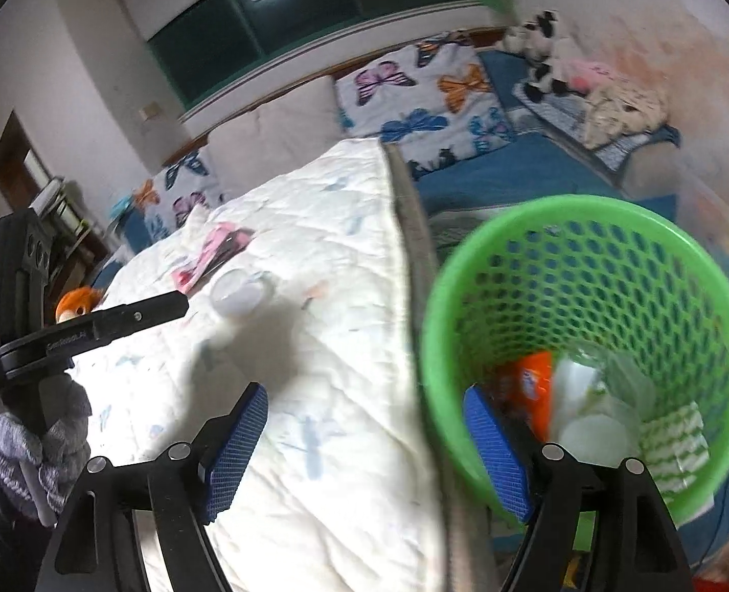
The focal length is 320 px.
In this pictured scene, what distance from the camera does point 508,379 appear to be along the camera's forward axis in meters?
0.316

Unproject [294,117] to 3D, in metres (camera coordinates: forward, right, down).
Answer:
(1.008, -0.256, -0.658)

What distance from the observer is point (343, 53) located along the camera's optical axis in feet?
4.719

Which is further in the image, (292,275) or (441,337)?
(292,275)

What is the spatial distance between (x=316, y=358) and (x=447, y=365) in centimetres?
9.8

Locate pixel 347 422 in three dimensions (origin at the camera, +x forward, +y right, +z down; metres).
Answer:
(0.186, -0.010, 0.079)

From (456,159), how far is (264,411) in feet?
3.595

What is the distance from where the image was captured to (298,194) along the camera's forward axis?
1.530ft

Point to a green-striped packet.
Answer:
(674, 450)

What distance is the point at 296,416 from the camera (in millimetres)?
202

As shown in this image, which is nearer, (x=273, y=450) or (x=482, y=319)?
(x=273, y=450)

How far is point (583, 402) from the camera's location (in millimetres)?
264

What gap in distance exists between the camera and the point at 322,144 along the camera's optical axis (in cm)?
104.7

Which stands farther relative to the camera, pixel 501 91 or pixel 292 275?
pixel 501 91

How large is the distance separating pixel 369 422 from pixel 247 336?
156mm

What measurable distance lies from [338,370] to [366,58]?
1406 millimetres

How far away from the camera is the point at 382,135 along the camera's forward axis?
1.005 m

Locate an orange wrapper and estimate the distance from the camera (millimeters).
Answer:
(535,383), 281 millimeters

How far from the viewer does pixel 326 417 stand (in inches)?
7.59
